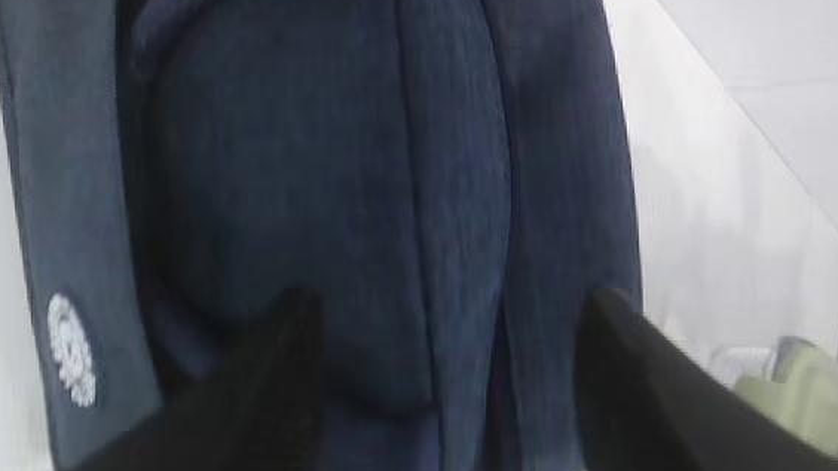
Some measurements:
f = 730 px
hey, quick one: which side does the round white logo at x=67, y=333 need to scoot toward to be centred horizontally in the picture?

right

Is it necessary for the bag at x=300, y=46 to move right to become aligned with the motionless gripper?

Yes.

Picture-wise, does getting the bag at x=300, y=46 to the round white logo at x=67, y=333 require moving it down or up?

down

